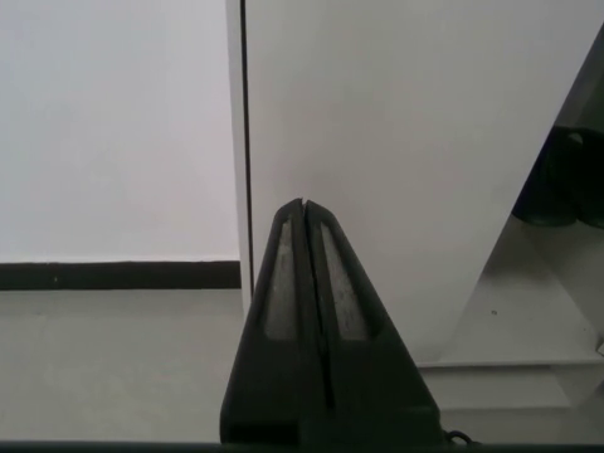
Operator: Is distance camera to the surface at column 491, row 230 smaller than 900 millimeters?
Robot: yep
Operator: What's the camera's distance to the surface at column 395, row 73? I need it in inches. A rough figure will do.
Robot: 11 inches
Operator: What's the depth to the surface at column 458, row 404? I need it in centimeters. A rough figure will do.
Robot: 61 centimeters
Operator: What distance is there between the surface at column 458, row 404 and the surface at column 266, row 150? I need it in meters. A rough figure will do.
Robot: 0.51 meters
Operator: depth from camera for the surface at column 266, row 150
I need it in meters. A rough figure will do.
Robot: 0.31 meters
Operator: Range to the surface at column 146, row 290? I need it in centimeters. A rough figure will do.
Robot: 75 centimeters
